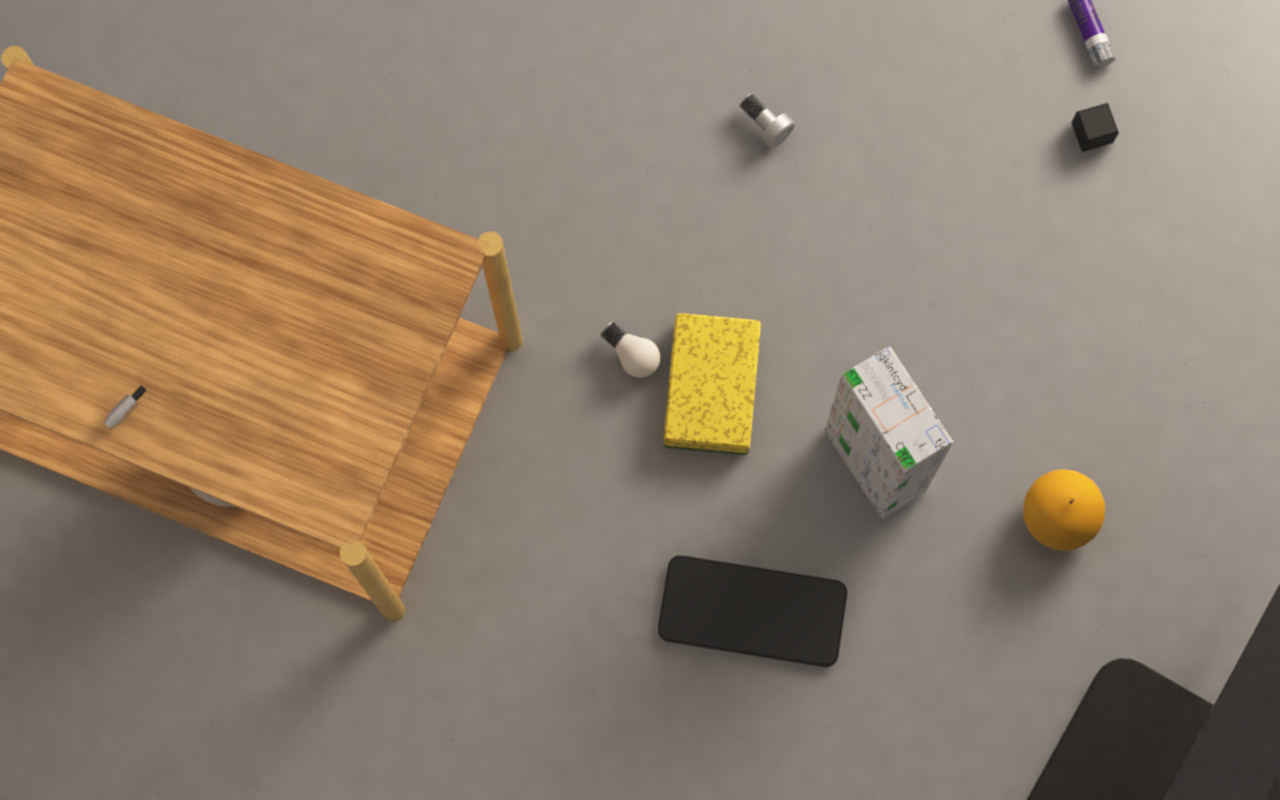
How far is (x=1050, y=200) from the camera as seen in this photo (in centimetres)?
195.3

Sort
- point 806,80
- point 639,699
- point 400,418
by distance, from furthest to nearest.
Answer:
1. point 806,80
2. point 639,699
3. point 400,418

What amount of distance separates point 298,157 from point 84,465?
0.31 m

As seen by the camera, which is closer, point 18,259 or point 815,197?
point 18,259

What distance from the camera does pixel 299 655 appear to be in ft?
6.12

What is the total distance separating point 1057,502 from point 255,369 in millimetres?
631

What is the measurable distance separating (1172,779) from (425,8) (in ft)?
2.90

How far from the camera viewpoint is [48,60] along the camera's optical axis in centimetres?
198.8

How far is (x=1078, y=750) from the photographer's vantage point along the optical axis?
1834 mm

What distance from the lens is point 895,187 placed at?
1957 millimetres

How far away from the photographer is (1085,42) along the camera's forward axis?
1.98 meters

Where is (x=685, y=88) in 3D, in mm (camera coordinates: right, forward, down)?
(38, 1979, -262)

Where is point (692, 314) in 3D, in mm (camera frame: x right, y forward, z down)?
(43, 1904, -69)

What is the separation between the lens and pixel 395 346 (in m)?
1.66

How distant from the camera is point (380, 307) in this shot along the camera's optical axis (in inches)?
65.44

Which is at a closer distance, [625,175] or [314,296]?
[314,296]

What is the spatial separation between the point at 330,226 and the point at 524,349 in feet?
0.95
